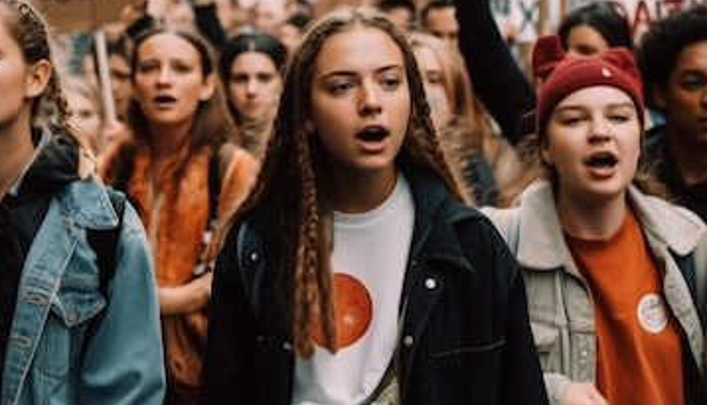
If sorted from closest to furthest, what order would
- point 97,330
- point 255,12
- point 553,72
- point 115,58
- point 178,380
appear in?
point 97,330 < point 553,72 < point 178,380 < point 115,58 < point 255,12

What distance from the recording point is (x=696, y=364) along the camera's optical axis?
312cm

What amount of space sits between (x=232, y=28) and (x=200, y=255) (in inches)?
327

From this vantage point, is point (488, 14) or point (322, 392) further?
point (488, 14)

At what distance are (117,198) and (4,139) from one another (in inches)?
10.5

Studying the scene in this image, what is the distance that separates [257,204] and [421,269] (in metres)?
0.47

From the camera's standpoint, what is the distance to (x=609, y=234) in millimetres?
3228

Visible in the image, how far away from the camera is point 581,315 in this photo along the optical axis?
3.10 meters

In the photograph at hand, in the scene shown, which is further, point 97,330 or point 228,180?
point 228,180

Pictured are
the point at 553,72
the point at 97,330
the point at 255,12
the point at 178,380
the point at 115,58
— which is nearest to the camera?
the point at 97,330

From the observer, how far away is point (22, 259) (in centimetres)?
272

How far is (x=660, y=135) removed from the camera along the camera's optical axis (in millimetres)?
4418

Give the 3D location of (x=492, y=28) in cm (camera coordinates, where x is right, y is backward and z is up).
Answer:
(45, -441, 56)

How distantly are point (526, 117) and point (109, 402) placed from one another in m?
1.79

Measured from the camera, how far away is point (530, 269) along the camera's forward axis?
315 centimetres

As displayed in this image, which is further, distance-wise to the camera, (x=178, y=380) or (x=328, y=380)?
(x=178, y=380)

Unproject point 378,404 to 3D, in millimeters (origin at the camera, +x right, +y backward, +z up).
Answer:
(50, -2795, -410)

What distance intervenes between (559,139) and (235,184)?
4.52 ft

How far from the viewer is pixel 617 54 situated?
131 inches

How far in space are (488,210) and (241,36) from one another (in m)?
2.69

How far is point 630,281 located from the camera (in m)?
3.15

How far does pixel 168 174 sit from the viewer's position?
4.47m

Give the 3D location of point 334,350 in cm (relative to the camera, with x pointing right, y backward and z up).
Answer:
(-4, -286, -31)
